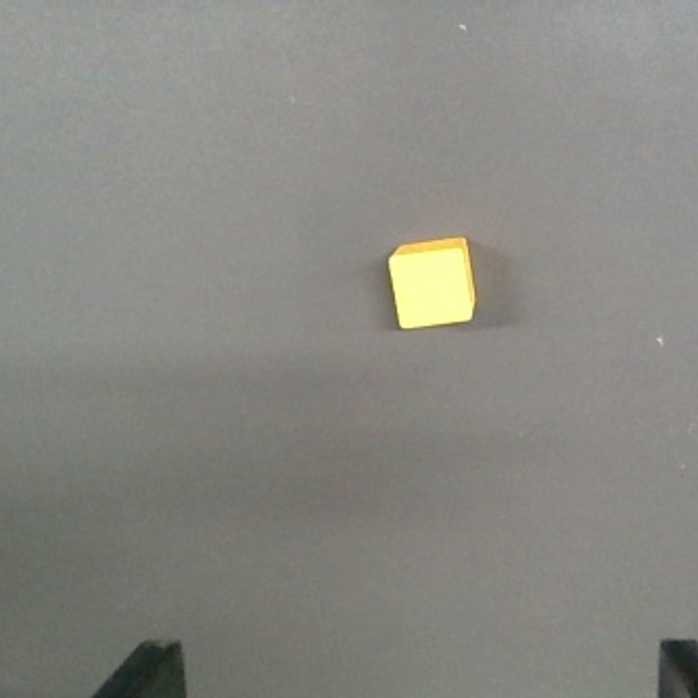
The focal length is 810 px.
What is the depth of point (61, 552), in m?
0.677
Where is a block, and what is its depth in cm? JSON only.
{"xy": [433, 270], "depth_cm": 53.4}
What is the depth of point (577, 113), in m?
0.550
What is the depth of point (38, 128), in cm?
57.5
